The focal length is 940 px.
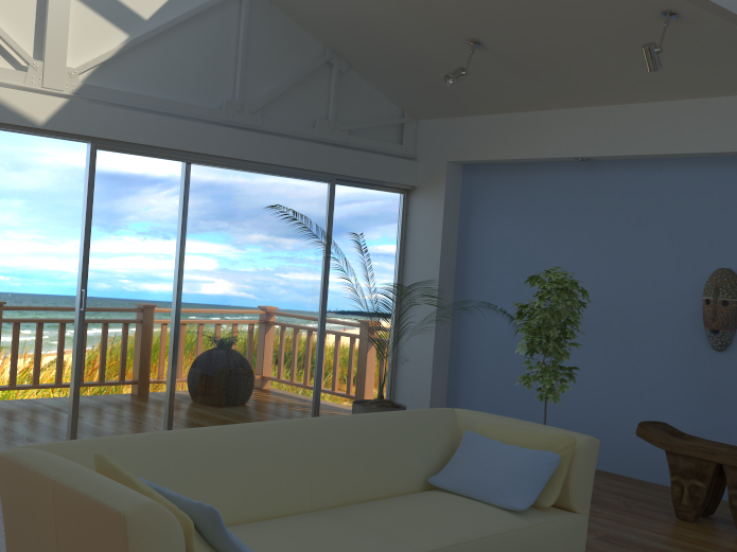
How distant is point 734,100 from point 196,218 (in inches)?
140

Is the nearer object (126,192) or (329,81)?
(126,192)

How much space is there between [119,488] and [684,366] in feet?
14.9

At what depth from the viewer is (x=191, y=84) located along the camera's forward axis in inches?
248

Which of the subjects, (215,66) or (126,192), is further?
(215,66)

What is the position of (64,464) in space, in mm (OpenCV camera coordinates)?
(-966, 599, 2974)

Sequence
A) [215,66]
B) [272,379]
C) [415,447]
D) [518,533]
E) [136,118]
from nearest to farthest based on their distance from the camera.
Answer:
[518,533] → [415,447] → [136,118] → [215,66] → [272,379]

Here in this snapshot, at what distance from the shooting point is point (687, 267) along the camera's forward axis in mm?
6290

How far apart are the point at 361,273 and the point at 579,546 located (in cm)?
376

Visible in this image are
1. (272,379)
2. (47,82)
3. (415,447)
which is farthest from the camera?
(272,379)

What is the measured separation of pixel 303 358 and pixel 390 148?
185cm

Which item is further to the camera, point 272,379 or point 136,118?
point 272,379

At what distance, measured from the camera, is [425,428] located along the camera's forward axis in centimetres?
448

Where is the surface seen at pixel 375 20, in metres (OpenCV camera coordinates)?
(0.05, -1.77, 6.47)

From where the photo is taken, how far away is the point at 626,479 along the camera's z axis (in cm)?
645

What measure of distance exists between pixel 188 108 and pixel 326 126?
1.23 metres

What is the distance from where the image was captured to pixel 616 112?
255 inches

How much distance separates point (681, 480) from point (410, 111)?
3.66 m

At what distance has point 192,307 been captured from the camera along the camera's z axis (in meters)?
6.38

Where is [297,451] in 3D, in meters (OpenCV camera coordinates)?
(-0.29, 0.73, 3.88)

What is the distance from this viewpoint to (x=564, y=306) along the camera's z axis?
5535 millimetres

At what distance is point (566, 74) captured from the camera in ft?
20.7

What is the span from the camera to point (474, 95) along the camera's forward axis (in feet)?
23.1
